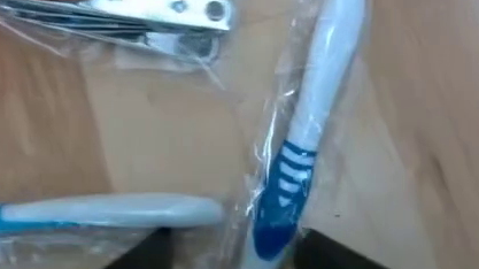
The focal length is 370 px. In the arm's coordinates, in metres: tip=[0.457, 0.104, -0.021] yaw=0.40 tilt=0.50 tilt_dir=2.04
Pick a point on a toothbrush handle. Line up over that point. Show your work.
Toothbrush handle: pixel (261, 241)
Where the gripper would land: (236, 242)
Gap right in the image ≈ 0.006 m
Gap up in the image ≈ 0.001 m
Image right, in the arm's axes = (cos(yaw), sin(yaw)) = (cos(0.40), sin(0.40)) = (0.921, 0.389)
Image up, in the arm's axes = (-sin(yaw), cos(yaw)) = (-0.389, 0.921)
Move = gap right * image right + gap up * image up = 0.006 * (0.921, 0.389) + 0.001 * (-0.389, 0.921) = (0.005, 0.003) m
New position = tip + move = (0.457, 0.104) + (0.005, 0.003) = (0.462, 0.107) m
Distance to move = sqrt(0.005^2 + 0.003^2) = 0.006 m
Already lined up (within 0.02 m)? 0.006 < 0.02, so yes
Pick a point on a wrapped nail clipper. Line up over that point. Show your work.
Wrapped nail clipper: pixel (121, 13)
Where the gripper would land: (236, 242)
Gap right in the image ≈ -0.030 m
Gap up in the image ≈ 0.058 m
Image right, in the arm's axes = (cos(yaw), sin(yaw)) = (cos(0.40), sin(0.40)) = (0.921, 0.389)
Image up, in the arm's axes = (-sin(yaw), cos(yaw)) = (-0.389, 0.921)
Move = gap right * image right + gap up * image up = -0.030 * (0.921, 0.389) + 0.058 * (-0.389, 0.921) = (-0.050, 0.042) m
New position = tip + move = (0.457, 0.104) + (-0.050, 0.042) = (0.407, 0.146) m
Distance to move = sqrt((-0.050)^2 + 0.042^2) = 0.065 m
Already lined up (within 0.02 m)? 0.065 >= 0.02, so no
